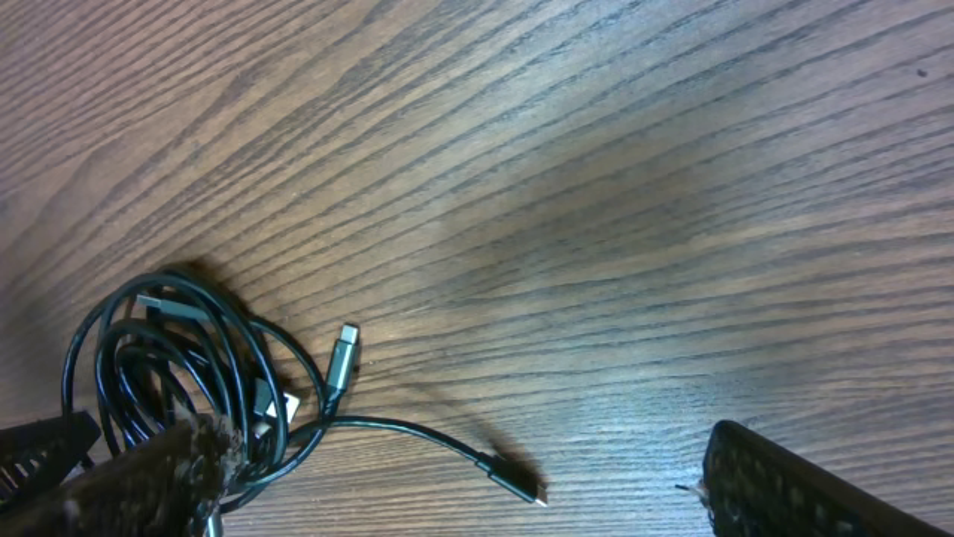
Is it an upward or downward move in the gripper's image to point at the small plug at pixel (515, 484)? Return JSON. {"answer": "down"}
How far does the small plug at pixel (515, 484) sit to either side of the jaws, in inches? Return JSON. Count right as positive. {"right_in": 0.7}
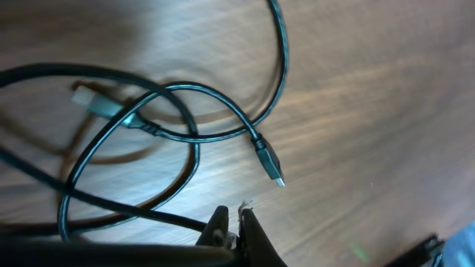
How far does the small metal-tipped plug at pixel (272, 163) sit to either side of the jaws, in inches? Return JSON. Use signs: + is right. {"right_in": 1.0}
